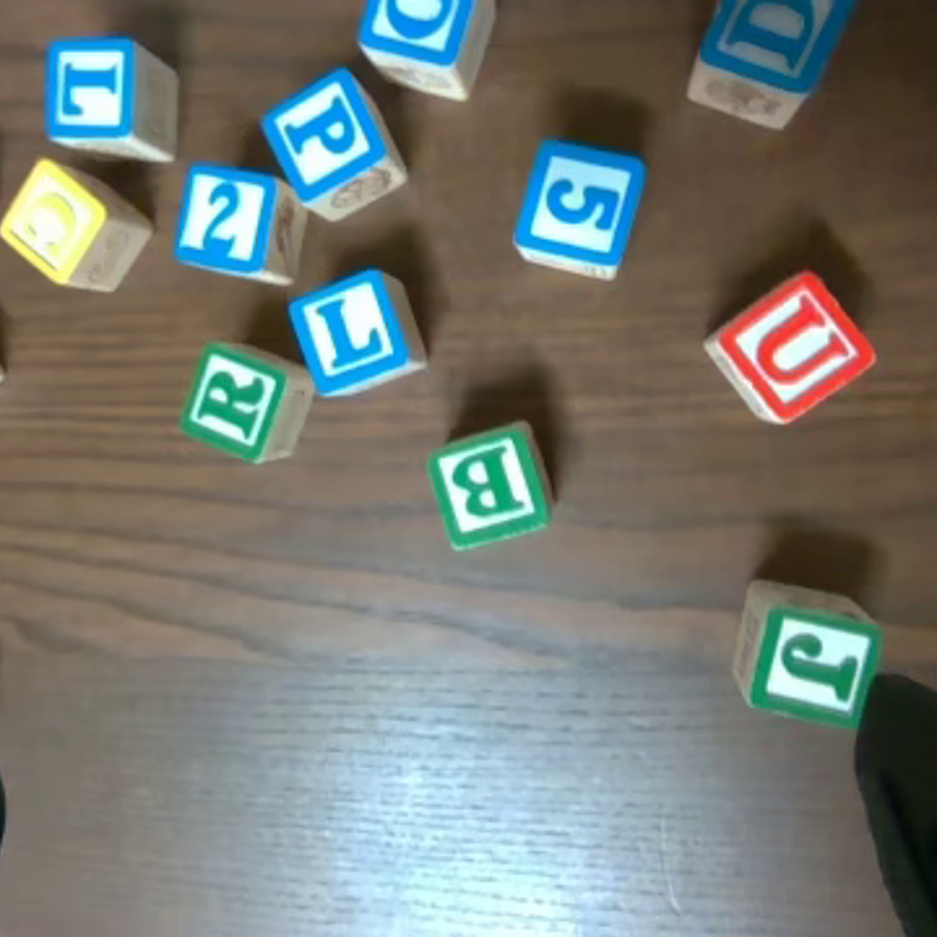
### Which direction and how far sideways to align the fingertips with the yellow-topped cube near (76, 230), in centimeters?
left 10.4 cm

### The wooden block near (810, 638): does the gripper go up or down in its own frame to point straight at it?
down

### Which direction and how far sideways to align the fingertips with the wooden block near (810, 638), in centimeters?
right 11.1 cm

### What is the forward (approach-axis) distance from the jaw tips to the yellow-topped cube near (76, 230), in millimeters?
201 mm

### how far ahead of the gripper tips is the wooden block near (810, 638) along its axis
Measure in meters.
0.118 m

